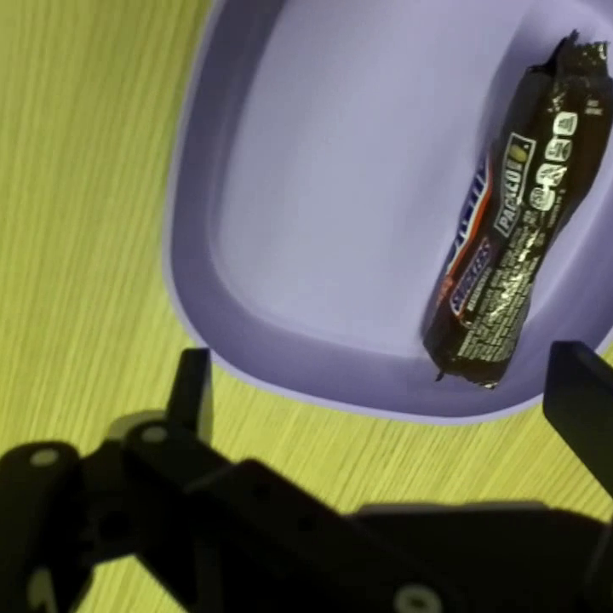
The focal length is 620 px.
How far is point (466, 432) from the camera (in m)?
0.306
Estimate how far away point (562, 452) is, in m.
0.313
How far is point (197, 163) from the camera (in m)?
0.226
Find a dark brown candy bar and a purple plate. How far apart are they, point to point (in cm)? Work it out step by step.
Dark brown candy bar: at (542, 158), depth: about 21.0 cm
Purple plate: at (346, 103), depth: about 23.3 cm
Difference across the image: about 6.8 cm
Depth difference = 23.3 - 21.0 = 2.3 cm
Total distance = sqrt(difference across the image^2 + depth difference^2) = sqrt(6.8^2 + 2.3^2) = 7.2 cm
